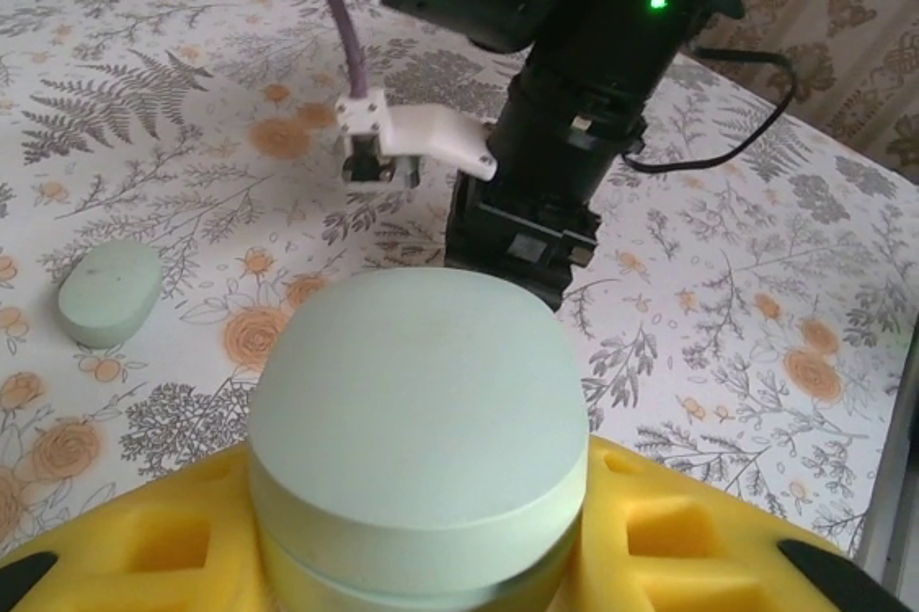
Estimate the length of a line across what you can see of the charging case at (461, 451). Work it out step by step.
Actual size ≈ 3.4 cm
Edges: (250, 451), (586, 451)
Size in the image = 586 - 250 = 336 px
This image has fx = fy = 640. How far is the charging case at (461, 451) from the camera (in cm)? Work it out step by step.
Distance = focal length · actual size / size in the image = 640 · 3.4 / 336 = 6.5 cm
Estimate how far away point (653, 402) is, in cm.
37.7
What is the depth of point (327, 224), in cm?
41.7
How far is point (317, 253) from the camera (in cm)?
39.9
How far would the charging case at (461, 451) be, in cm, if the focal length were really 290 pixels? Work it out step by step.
Distance = focal length · actual size / size in the image = 290 · 3.4 / 336 = 2.9 cm
